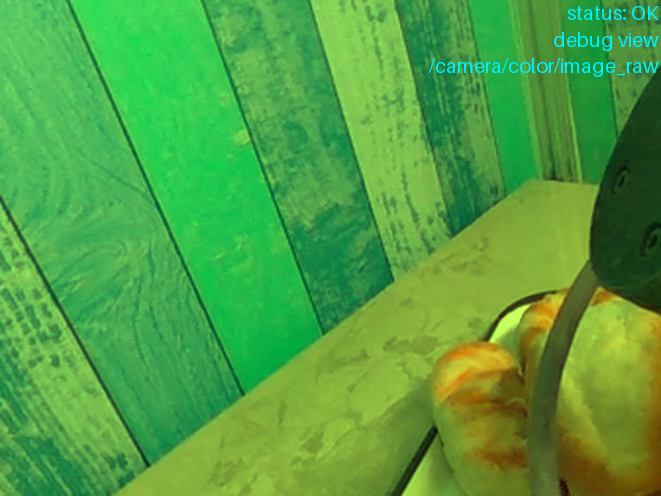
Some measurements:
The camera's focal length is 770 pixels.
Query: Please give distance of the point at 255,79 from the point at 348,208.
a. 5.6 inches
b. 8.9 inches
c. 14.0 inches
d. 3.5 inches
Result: a. 5.6 inches
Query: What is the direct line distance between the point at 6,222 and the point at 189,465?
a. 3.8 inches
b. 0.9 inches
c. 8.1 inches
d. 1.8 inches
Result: c. 8.1 inches
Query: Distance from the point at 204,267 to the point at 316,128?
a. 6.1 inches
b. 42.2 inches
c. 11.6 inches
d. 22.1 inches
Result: a. 6.1 inches
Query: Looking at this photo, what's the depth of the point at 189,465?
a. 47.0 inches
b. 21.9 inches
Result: b. 21.9 inches
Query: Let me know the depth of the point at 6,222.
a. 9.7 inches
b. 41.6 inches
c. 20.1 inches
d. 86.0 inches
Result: c. 20.1 inches
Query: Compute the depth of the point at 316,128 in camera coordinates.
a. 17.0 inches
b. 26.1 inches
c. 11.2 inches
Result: b. 26.1 inches
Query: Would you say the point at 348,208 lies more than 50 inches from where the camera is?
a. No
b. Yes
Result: a. No
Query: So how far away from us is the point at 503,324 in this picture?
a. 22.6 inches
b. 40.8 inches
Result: a. 22.6 inches
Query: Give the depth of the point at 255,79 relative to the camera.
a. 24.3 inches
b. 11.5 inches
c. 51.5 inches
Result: a. 24.3 inches
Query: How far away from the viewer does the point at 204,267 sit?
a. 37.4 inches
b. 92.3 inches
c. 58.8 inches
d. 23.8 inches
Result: d. 23.8 inches
